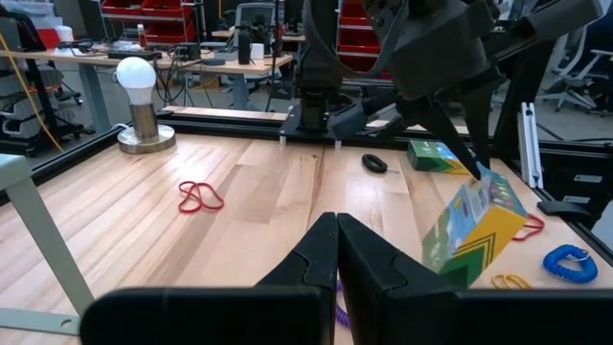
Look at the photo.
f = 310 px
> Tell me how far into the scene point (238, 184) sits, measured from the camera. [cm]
Depth: 46.1 cm.
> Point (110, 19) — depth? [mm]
3767 mm from the camera.
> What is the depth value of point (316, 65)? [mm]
The camera is 527 mm from point (316, 65).
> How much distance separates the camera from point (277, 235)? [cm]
Point (277, 235) sits about 36.1 cm away.
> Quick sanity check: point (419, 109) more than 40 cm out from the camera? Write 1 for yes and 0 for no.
0
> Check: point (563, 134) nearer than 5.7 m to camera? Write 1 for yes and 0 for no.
1
